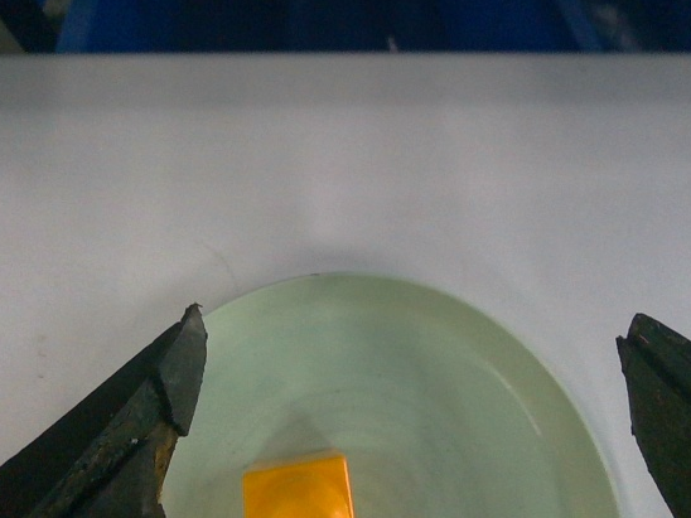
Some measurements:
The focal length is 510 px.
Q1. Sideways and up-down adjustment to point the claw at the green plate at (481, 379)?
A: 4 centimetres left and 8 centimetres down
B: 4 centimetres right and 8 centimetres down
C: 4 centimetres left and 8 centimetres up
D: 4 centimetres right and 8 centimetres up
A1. B: 4 centimetres right and 8 centimetres down

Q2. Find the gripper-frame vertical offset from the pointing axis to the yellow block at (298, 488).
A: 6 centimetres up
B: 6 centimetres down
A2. B: 6 centimetres down

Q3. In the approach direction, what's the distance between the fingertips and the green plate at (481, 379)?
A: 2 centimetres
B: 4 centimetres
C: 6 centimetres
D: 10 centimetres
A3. C: 6 centimetres

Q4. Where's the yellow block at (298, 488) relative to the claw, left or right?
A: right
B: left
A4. B: left

